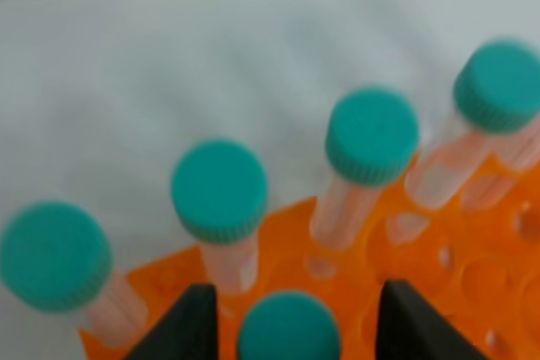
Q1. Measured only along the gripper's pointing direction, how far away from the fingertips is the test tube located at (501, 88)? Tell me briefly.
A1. Around 4.7 cm forward.

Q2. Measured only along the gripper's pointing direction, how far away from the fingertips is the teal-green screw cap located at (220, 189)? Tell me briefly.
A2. Around 2.5 cm forward.

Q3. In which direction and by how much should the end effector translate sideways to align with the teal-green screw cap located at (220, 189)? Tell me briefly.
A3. Maybe 1.9 cm left.

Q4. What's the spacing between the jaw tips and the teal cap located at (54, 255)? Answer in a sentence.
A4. I'd put it at 5.5 cm.

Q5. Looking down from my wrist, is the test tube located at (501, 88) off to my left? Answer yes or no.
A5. No.

